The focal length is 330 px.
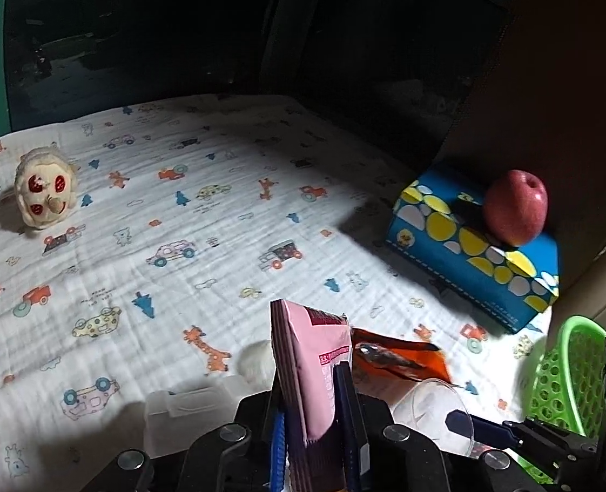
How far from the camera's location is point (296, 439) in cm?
8.5

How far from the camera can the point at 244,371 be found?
0.837 feet

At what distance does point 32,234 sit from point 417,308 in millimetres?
458

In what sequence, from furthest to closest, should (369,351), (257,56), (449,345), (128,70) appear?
(257,56) > (128,70) > (449,345) > (369,351)

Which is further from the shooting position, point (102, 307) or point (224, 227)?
point (224, 227)

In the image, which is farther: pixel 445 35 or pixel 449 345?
pixel 445 35

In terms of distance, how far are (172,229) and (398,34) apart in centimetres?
57.2

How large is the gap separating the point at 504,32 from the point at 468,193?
0.257 m

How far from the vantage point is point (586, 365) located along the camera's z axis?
0.353 m

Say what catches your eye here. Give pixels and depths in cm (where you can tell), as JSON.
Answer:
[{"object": "clear plastic box", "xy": [185, 416]}, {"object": "plush toy", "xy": [42, 195], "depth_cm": 27.3}, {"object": "pink snack wrapper", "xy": [310, 368], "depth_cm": 9.4}]

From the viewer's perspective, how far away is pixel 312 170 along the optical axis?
52.2cm

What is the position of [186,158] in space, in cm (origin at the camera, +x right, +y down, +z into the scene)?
(-17.3, -13.4, 46.7)

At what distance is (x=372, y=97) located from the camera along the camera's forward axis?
2.156 feet

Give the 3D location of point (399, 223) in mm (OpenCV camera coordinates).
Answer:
(118, -29, 395)

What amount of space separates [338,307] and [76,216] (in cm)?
32.4

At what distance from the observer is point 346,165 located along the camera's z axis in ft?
1.846

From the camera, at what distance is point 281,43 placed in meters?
0.685

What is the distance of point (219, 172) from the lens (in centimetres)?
45.9
